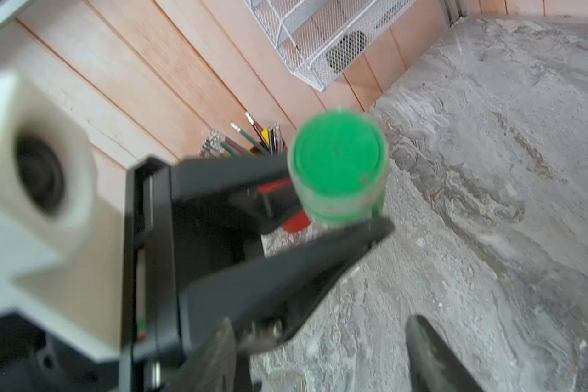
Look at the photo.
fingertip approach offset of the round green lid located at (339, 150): 3.0cm
